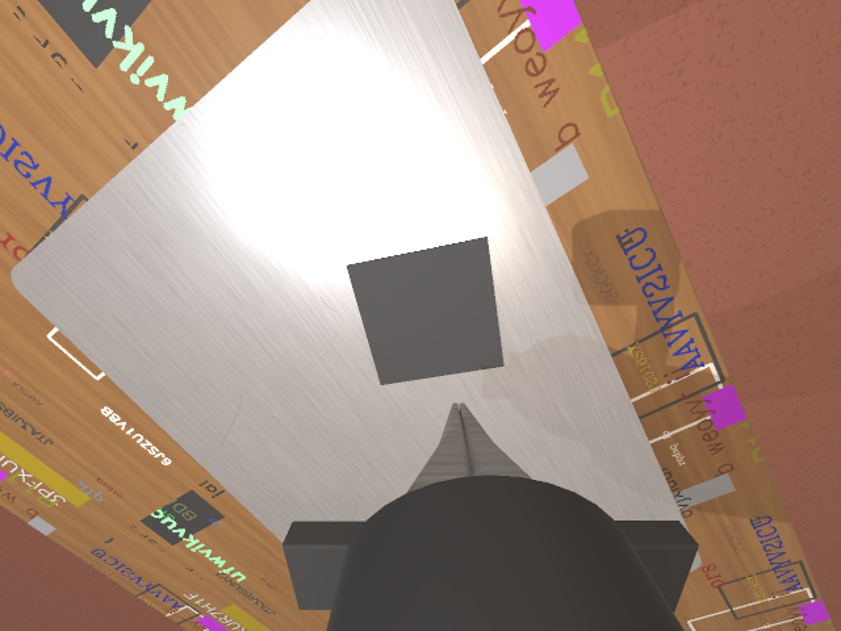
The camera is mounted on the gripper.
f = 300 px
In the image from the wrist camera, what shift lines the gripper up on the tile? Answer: left 11 mm; up 11 mm
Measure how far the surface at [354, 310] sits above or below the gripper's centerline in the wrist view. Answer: up 10 mm
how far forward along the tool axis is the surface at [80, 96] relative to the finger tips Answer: 102 mm
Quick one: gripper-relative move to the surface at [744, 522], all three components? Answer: right 272 mm; down 184 mm; forward 98 mm
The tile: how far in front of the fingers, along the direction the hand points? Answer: 96 mm
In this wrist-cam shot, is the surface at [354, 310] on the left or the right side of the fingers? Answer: left
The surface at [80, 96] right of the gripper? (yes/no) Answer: no
